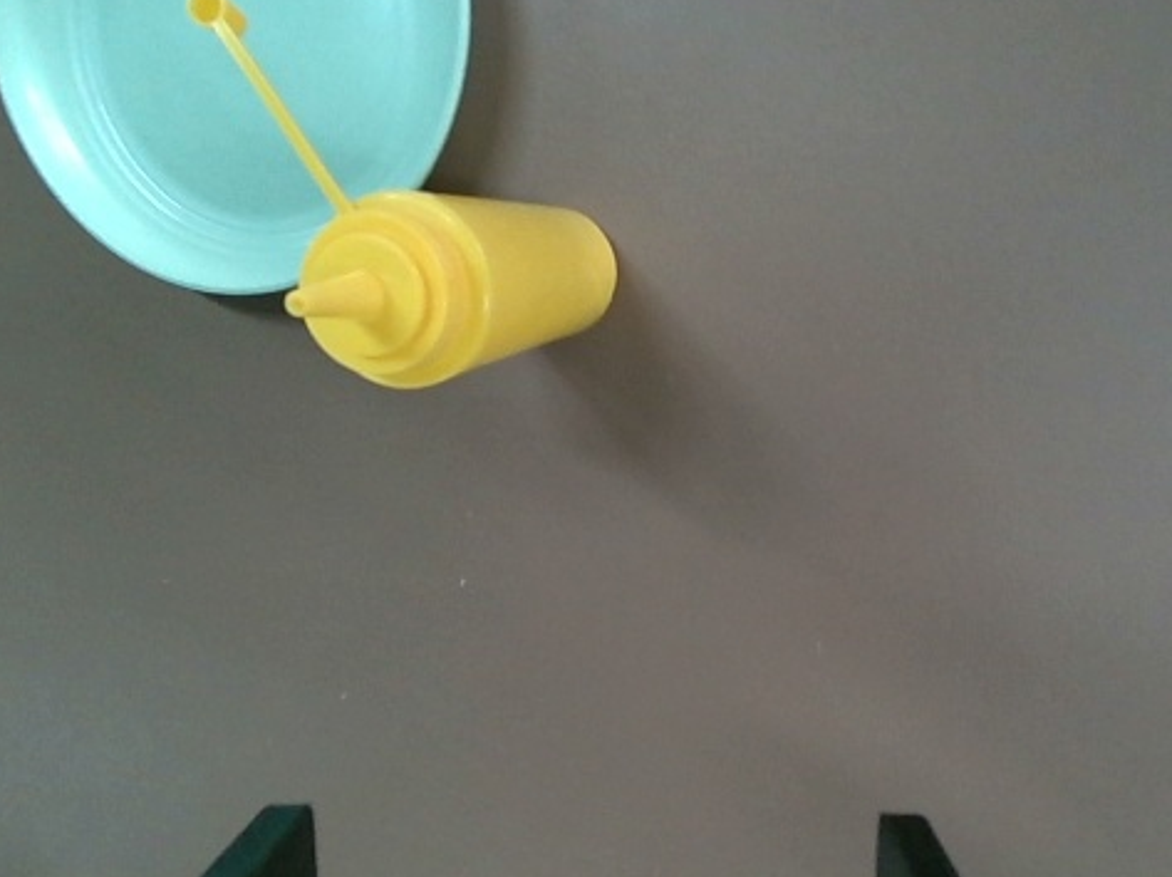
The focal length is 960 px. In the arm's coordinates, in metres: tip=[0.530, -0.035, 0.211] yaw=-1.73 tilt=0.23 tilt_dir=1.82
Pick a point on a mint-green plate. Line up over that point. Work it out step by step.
Mint-green plate: pixel (92, 35)
Spot straight below the gripper: (751, 528)
Error right in the picture ≈ -0.261 m
Error up in the picture ≈ 0.190 m
Picture right, in the arm's axes = (cos(yaw), sin(yaw)) = (cos(-1.73), sin(-1.73)) = (-0.159, -0.987)
Picture up, in the arm's axes = (-sin(yaw), cos(yaw)) = (0.987, -0.159)
Move = error right · picture right + error up · picture up = -0.261 · (-0.159, -0.987) + 0.190 · (0.987, -0.159) = (0.229, 0.227) m
New position = tip + move = (0.530, -0.035) + (0.229, 0.227) = (0.759, 0.192) m
Distance to move = √(0.229² + 0.227²) = 0.322 m
Lined up before moving (within 0.02 m)? 0.322 ≥ 0.02, so no
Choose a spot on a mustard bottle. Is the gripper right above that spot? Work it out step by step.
Mustard bottle: pixel (454, 288)
Spot straight below the gripper: (751, 528)
Error right in the picture ≈ -0.053 m
Error up in the picture ≈ 0.091 m
Picture right, in the arm's axes = (cos(yaw), sin(yaw)) = (cos(-1.73), sin(-1.73)) = (-0.159, -0.987)
Picture up, in the arm's axes = (-sin(yaw), cos(yaw)) = (0.987, -0.159)
Move = error right · picture right + error up · picture up = -0.053 · (-0.159, -0.987) + 0.091 · (0.987, -0.159) = (0.098, 0.038) m
New position = tip + move = (0.530, -0.035) + (0.098, 0.038) = (0.628, 0.003) m
Distance to move = √(0.098² + 0.038²) = 0.105 m
Lined up (within 0.02 m)? 0.105 ≥ 0.02, so no
